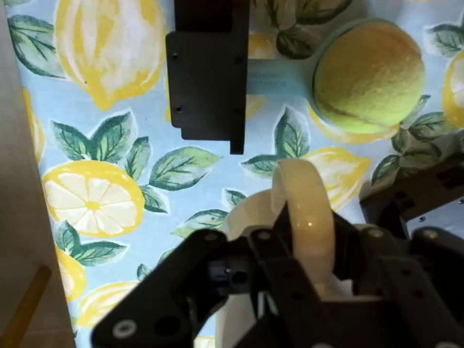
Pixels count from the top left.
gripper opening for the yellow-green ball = 64 millimetres
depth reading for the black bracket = 209 millimetres
